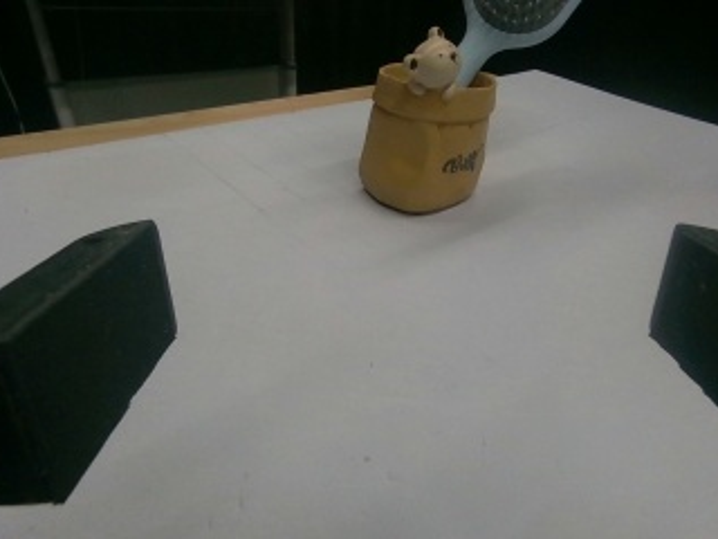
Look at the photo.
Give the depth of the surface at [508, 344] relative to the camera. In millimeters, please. 216 mm.
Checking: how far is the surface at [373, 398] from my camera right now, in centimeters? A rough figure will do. 19 cm.
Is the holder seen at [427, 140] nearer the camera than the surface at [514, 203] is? Yes.
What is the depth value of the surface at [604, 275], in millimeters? 267 mm.
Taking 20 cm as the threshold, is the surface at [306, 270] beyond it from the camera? Yes.
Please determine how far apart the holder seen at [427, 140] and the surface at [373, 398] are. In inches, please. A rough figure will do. 6 in.
